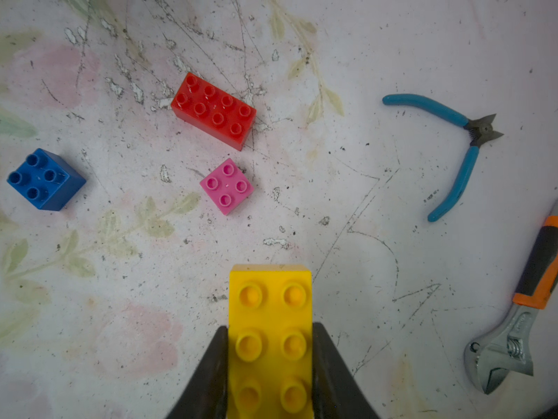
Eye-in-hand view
How long would a straight line from the oblong yellow studded plastic brick @ (269,291) to pixel (67,229) be, in meters?
=> I'd say 0.19 meters.
Are the camera and pixel (62,365) separated by more than 0.079 meters?
=> Yes.
Is the distance from the camera to pixel (527,244) greater than the distance to the oblong yellow studded plastic brick @ (269,291)?
=> Yes.
Please give distance of pixel (330,369) from pixel (505,117). [meters]
=> It's about 0.32 meters.
Between pixel (267,35) and pixel (210,303), what's the distance, in meters?
=> 0.24 meters
What's the camera's distance to pixel (67,229), in meters?
=> Pixel (67,229) sits about 0.18 meters away.
Please determine how far apart pixel (62,365) and pixel (527,244) are. [meters]
=> About 0.43 meters, straight-line.
Pixel (330,369) — depth, in meters?
=> That's 0.07 meters.
